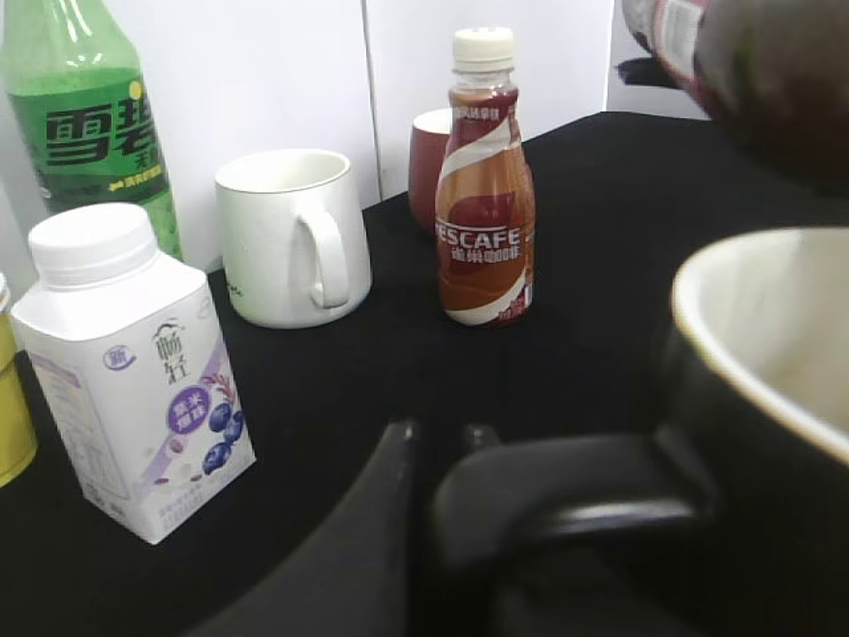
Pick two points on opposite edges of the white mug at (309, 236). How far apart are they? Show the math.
Actual size ≈ 8.6 cm
Endpoints: (222, 247), (366, 229)
Size in pixels = √((366 − 222)² + (247 − 229)²) = 145 px
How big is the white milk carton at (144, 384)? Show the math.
Actual size ≈ 12.4 cm
Endpoints: (71, 210), (197, 509)
Size in pixels = √((197 − 71)² + (509 − 210)²) = 324 px
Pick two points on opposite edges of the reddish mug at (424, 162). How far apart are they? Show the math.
Actual size ≈ 9.1 cm
Endpoints: (416, 221), (433, 111)
Size in pixels = √((433 − 416)² + (221 − 111)²) = 111 px
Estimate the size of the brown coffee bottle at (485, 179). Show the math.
Actual size ≈ 15.8 cm
Endpoints: (485, 28), (485, 324)
Size in pixels = 324 − 28 = 296 px
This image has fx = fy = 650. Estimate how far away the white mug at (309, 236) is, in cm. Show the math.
Distance from the camera = focal length × actual size ÷ size in pixels = 650 × 8.6 ÷ 145 = 38.6 cm
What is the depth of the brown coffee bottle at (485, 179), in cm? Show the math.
Distance from the camera = focal length × actual size ÷ size in pixels = 650 × 15.8 ÷ 296 = 34.7 cm
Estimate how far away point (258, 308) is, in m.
0.39
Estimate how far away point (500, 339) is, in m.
0.37
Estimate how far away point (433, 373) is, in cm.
33.9
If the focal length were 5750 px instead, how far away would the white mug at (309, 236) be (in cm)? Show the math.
Distance from the camera = focal length × actual size ÷ size in pixels = 5750 × 8.6 ÷ 145 = 341.0 cm
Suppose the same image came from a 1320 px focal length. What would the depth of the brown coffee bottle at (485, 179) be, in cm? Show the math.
Distance from the camera = focal length × actual size ÷ size in pixels = 1320 × 15.8 ÷ 296 = 70.5 cm
